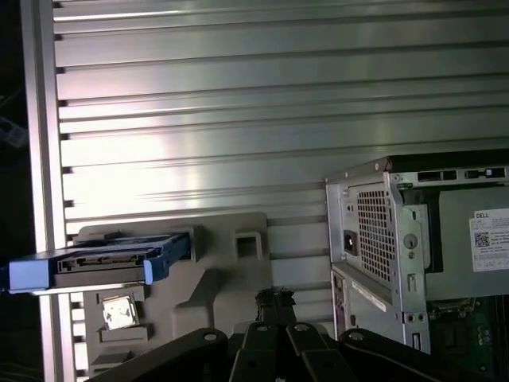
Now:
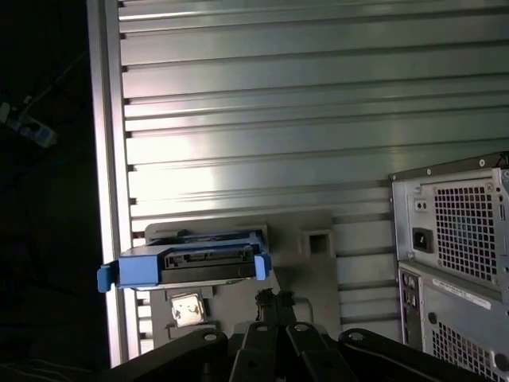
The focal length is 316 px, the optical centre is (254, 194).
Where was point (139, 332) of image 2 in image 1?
[73, 335]
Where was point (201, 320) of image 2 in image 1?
[133, 322]
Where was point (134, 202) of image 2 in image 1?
[70, 204]
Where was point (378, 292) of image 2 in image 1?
[313, 294]
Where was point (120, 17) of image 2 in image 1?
[55, 18]
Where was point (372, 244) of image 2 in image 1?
[307, 246]
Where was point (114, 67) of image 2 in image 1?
[49, 68]
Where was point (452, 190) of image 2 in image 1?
[368, 193]
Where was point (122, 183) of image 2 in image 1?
[56, 185]
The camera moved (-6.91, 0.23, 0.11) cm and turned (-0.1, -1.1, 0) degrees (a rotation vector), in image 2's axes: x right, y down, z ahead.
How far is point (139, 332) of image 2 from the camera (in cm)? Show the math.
Match in image 1: (73, 335)
Lens distortion: small
Without the rotation = (73, 335) rotated by (0.1, 1.1, 0) degrees = (81, 333)
Disparity in x = 81 − 139 = -58 px
Pixels from centre = 81 − 254 = -173 px
Depth = (focal length × move right − pixels from centre × move ahead) ÷ disparity = (316 × (-6.91) − (-173) × 0.11) ÷ (-58) = (-2183.56 − (-19.03)) ÷ (-58) = -2164.53 ÷ (-58) = 37.3 cm
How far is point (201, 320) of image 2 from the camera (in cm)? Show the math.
Match in image 1: (133, 322)
Lens distortion: small
Without the rotation = (133, 322) rotated by (0.1, 1.1, 0) degrees = (140, 320)
Disparity in x = 140 − 201 = -61 px
Pixels from centre = 140 − 254 = -114 px
Depth = (focal length × move right − pixels from centre × move ahead) ÷ disparity = (316 × (-6.91) − (-114) × 0.11) ÷ (-61) = (-2183.56 − (-12.54)) ÷ (-61) = -2171.02 ÷ (-61) = 35.6 cm
